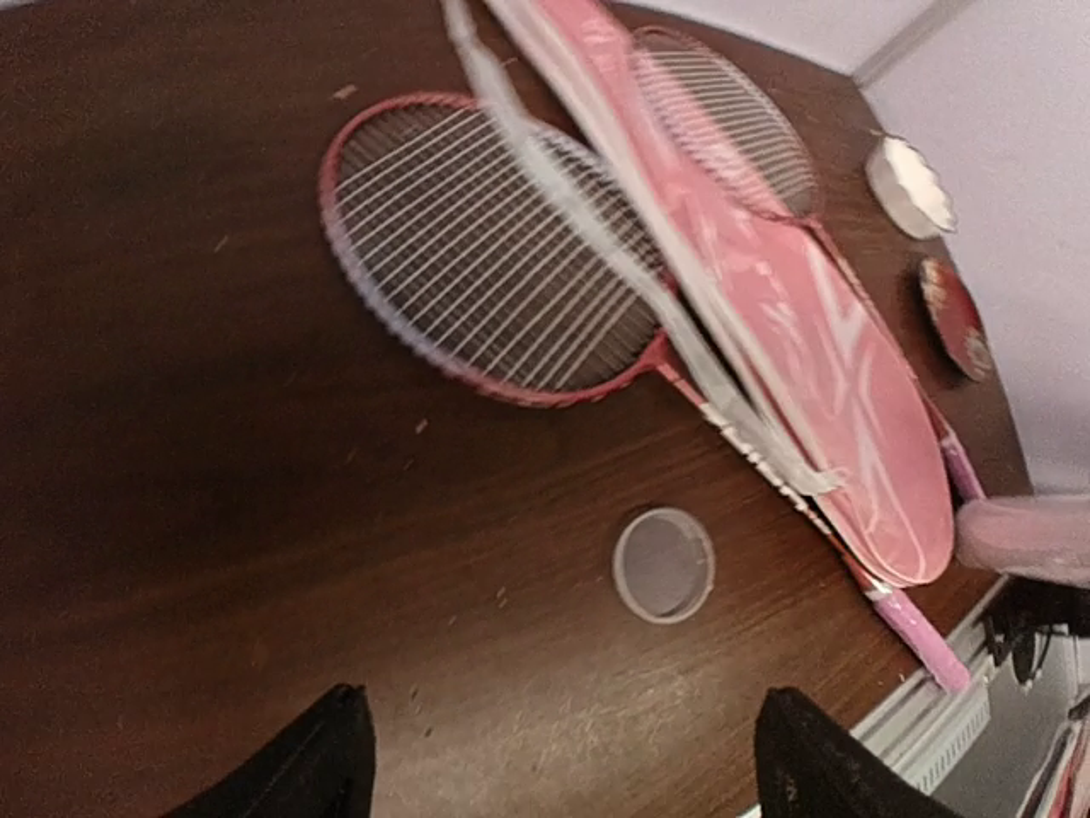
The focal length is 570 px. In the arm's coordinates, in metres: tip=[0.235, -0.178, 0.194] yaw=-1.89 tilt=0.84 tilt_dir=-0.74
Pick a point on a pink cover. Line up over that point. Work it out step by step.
Pink cover: pixel (854, 392)
Where the gripper would land: (402, 649)
Error right in the picture ≈ 0.340 m
Error up in the picture ≈ 0.187 m
Picture right, in the arm's axes = (cos(yaw), sin(yaw)) = (cos(-1.89), sin(-1.89)) = (-0.314, -0.949)
Picture up, in the arm's axes = (-sin(yaw), cos(yaw)) = (0.949, -0.314)
Move = error right × picture right + error up × picture up = 0.340 × (-0.314, -0.949) + 0.187 × (0.949, -0.314) = (0.071, -0.381) m
Target = tip + move = (0.235, -0.178) + (0.071, -0.381) = (0.306, -0.559) m
Length of the move = √(0.071² + (-0.381)²) = 0.388 m
Lined up before moving (within 0.02 m)? 0.388 ≥ 0.02, so no
